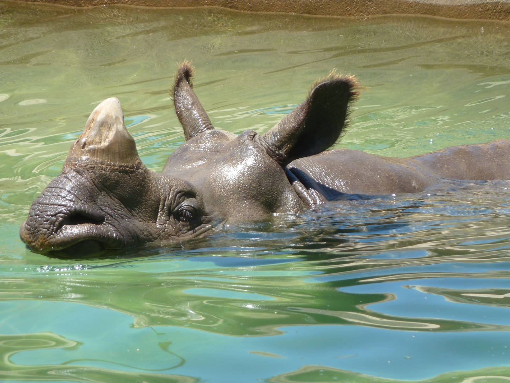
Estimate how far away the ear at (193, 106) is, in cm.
1010.0
